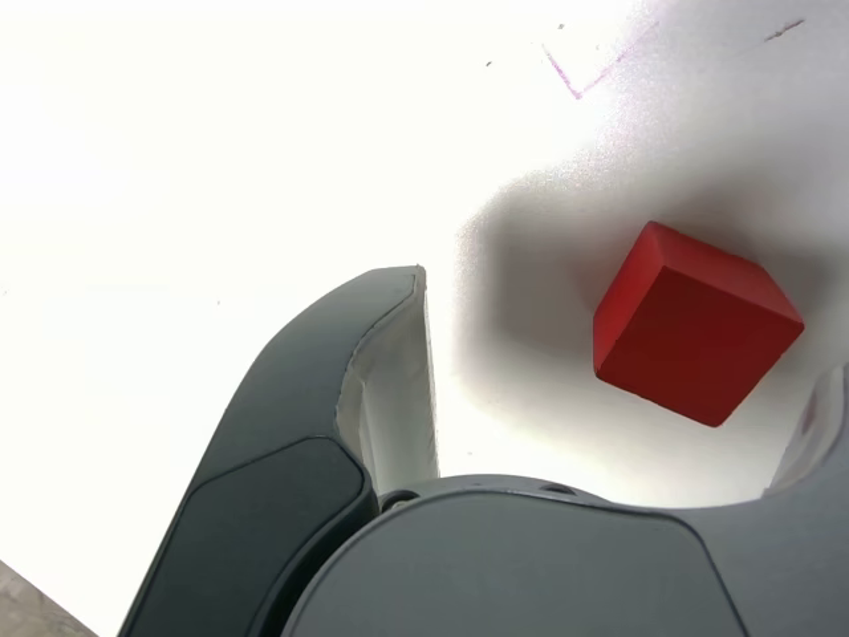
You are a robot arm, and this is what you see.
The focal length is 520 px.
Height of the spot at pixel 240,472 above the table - 0.13 m.
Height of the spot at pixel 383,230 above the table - 0.00 m.
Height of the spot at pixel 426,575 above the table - 0.14 m.
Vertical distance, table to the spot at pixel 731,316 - 0.04 m.
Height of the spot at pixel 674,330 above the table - 0.04 m.
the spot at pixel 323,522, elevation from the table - 0.14 m.
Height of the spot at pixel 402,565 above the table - 0.14 m.
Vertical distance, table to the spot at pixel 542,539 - 0.14 m.
